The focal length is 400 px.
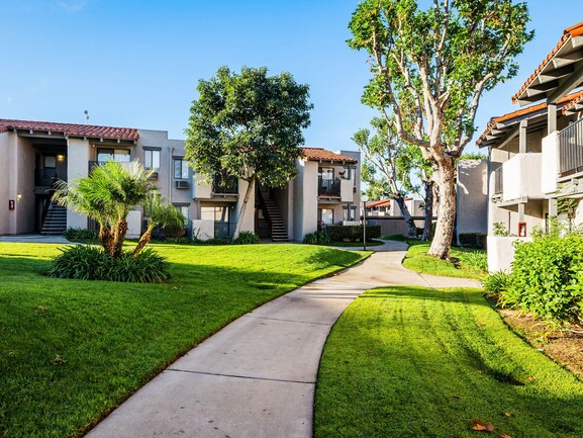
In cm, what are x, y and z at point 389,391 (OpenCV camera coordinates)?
(104, 184, 431)

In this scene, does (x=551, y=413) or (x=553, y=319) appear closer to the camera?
(x=551, y=413)

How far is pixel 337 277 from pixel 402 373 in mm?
8590

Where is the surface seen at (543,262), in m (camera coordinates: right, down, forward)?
(4.31, 0.75, 6.98)

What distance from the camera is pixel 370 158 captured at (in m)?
35.3

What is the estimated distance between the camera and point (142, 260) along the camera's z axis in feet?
33.3

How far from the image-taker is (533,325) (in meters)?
7.28

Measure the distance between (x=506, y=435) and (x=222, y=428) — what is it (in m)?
2.44

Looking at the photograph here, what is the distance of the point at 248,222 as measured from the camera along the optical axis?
2716 centimetres

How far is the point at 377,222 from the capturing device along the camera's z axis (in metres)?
41.9

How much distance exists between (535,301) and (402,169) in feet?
93.7

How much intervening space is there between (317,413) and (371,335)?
2.89m

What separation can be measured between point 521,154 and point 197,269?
1175 centimetres

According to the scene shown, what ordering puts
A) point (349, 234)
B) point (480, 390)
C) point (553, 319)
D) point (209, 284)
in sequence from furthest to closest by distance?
point (349, 234), point (209, 284), point (553, 319), point (480, 390)

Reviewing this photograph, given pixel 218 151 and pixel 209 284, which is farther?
pixel 218 151

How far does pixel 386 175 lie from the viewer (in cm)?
3502

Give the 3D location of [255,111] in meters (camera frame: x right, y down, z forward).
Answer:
(-2.11, -6.19, 23.27)

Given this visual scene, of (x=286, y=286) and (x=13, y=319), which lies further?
(x=286, y=286)

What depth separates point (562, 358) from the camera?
5701mm

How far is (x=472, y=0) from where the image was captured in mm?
15903

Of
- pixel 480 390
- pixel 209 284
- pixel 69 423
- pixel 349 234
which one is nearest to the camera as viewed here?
pixel 69 423

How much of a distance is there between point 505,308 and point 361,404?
6.30 m

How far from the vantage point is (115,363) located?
15.4ft
